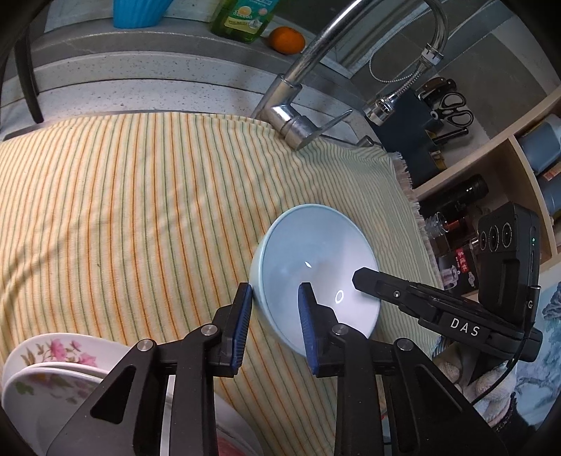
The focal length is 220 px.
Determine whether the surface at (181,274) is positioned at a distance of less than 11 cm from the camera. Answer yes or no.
No
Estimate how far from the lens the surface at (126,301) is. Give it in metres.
About 0.114 m from the camera.
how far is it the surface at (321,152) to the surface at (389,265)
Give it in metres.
roughly 0.196 m
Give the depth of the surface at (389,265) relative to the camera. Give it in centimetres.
The camera is 29.0 cm from the surface at (389,265).
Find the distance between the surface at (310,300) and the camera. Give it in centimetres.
It's 10.1 cm away.
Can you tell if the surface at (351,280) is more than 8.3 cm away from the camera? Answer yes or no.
Yes
